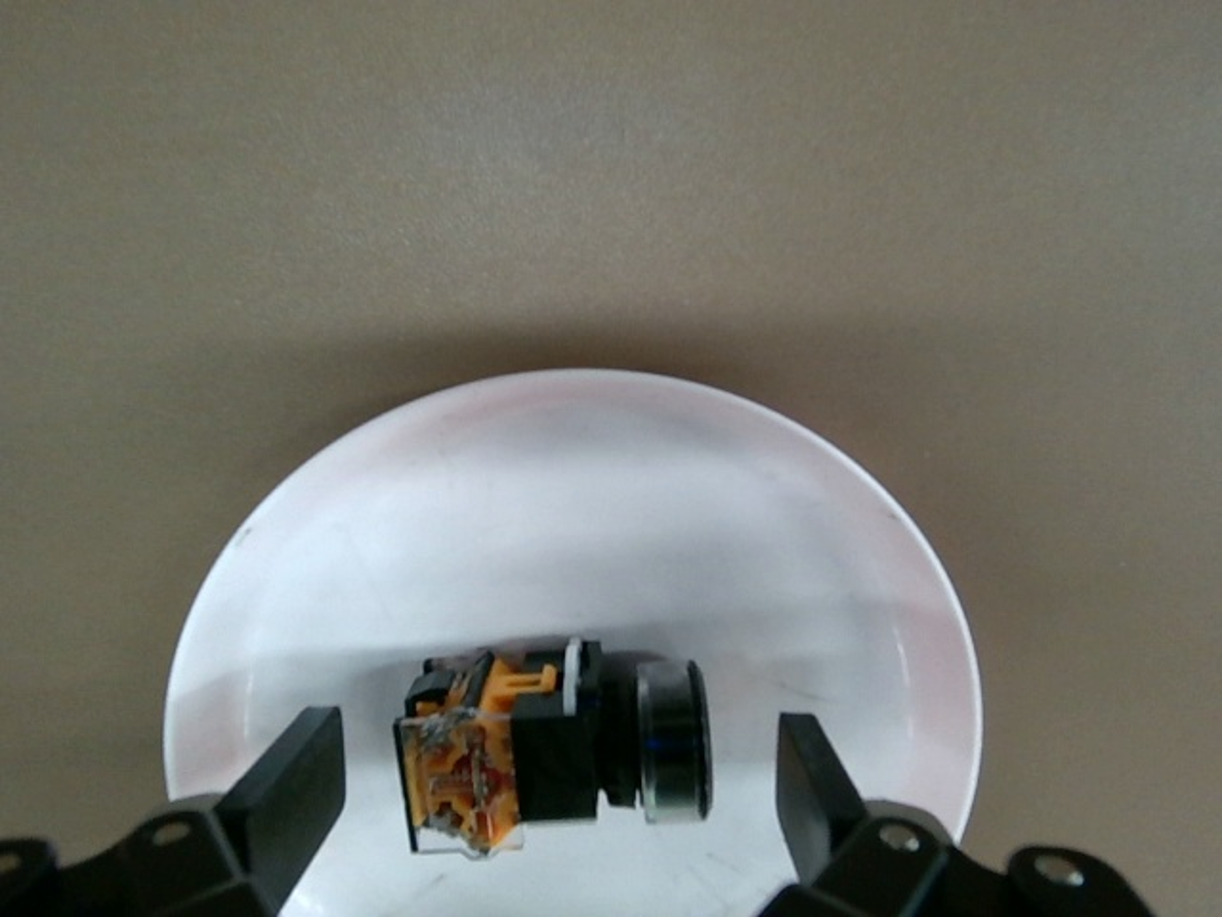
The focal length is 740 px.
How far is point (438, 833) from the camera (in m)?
0.161
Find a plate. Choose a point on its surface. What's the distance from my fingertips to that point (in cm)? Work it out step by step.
Where the fingertips would meet: pixel (567, 730), depth ≈ 16.4 cm
Plate: pixel (631, 511), depth ≈ 17.4 cm
Forward = object depth - fingertip depth = 17.4 - 16.4 = 1.0 cm
Right of the fingertips ≈ 1.4 cm
Down from the fingertips ≈ -4.8 cm
Straight-line distance = sqrt(forward^2 + right^2 + down^2) = sqrt(1.0^2 + 1.4^2 + (-4.8)^2) = 5.1 cm
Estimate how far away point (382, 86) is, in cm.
15.3
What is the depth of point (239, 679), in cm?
17.3
